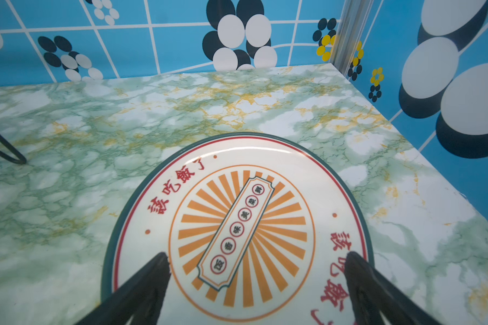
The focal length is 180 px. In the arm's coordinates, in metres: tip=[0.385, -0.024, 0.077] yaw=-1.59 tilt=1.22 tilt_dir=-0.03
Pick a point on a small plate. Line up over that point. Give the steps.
Small plate: pixel (250, 213)
Where the gripper would land: (253, 278)
Gap right in the image: about -0.002 m
Gap up in the image: about 0.043 m
Image right, in the arm's axes = (cos(yaw), sin(yaw)) = (cos(-1.59), sin(-1.59)) = (-0.019, -1.000)
Image up, in the arm's axes = (-sin(yaw), cos(yaw)) = (1.000, -0.019)
Move = gap right * image right + gap up * image up = -0.002 * (-0.019, -1.000) + 0.043 * (1.000, -0.019) = (0.043, 0.001) m
Target = tip + move = (0.385, -0.024) + (0.043, 0.001) = (0.428, -0.023) m
Distance to move = sqrt(0.043^2 + 0.001^2) = 0.043 m
Lined up already (within 0.02 m)? 0.043 >= 0.02, so no
